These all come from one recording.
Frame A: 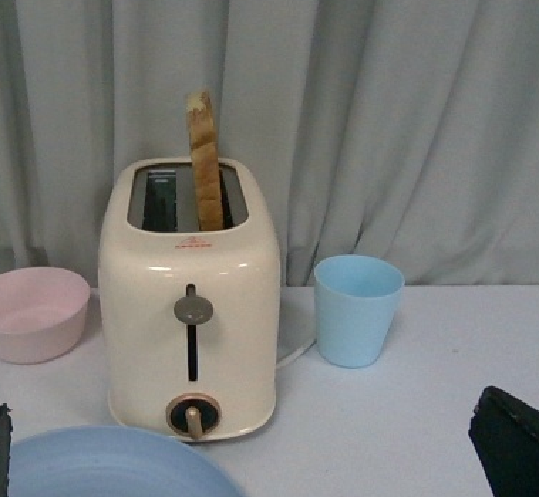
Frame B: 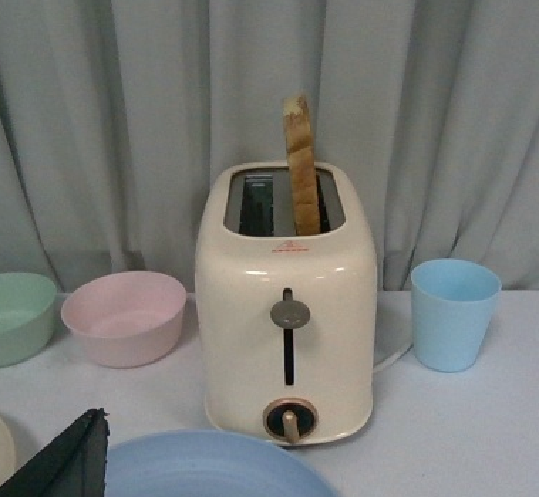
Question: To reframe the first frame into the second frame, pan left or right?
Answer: left

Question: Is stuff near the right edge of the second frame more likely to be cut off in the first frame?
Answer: no

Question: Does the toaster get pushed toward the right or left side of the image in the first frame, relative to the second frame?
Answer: left

